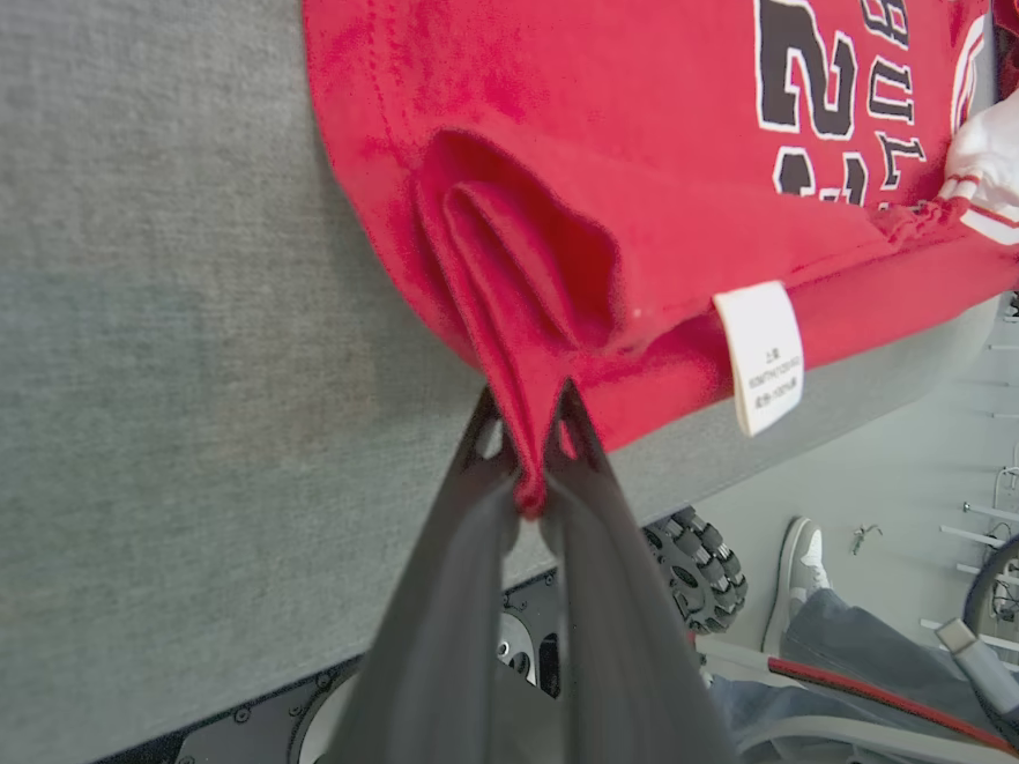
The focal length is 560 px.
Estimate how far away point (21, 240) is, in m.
0.079
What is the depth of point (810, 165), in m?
0.207
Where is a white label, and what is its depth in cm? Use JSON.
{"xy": [758, 358], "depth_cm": 12.0}
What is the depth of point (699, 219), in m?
0.126
